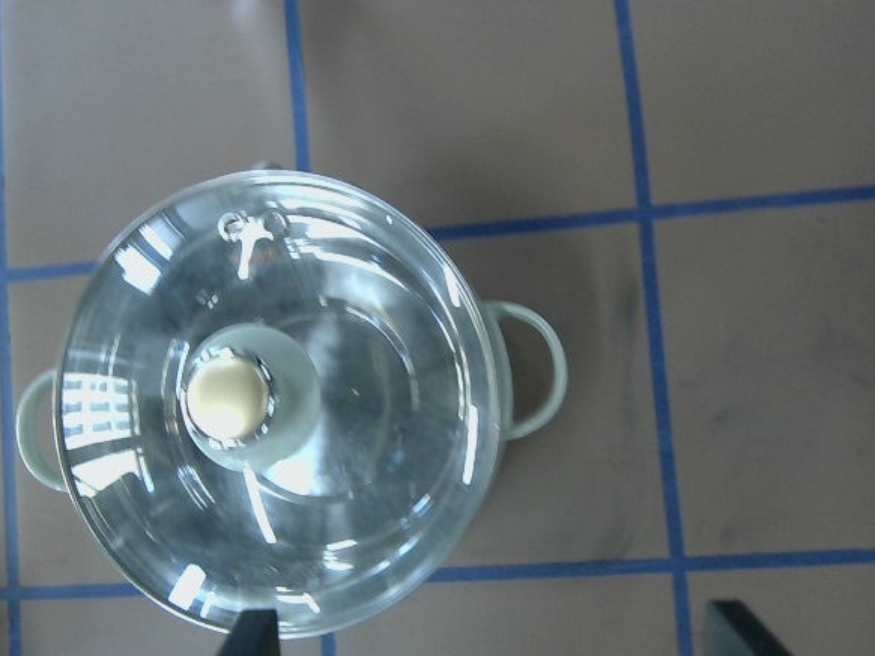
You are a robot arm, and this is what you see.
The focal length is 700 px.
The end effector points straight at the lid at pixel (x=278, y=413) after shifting 3.4 inches left and 0.7 inches up.
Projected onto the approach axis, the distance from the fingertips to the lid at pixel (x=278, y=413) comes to 6.9 inches.
